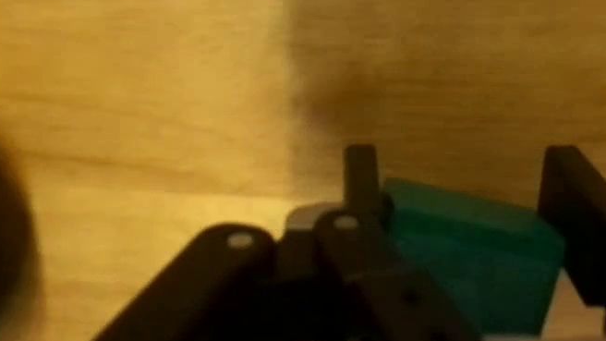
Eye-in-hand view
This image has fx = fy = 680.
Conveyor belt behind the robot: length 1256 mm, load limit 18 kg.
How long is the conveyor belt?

The conveyor belt is 1256 mm long.

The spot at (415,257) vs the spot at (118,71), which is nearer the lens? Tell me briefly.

Should be the spot at (415,257).

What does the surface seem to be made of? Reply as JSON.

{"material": "wood"}

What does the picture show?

A close, blurry view of a dark robot gripper around a green block on a wood-grained surface, with a dark rounded shape at the left edge.

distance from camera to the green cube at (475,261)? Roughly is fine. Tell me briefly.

0.15 m or so.

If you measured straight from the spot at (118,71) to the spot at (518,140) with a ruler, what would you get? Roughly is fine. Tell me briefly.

They're about 0.13 m apart.

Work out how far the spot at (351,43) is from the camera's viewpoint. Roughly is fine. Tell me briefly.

Its depth is about 0.21 m.

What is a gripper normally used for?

Grasping and holding objects

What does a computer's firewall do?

Filters network traffic

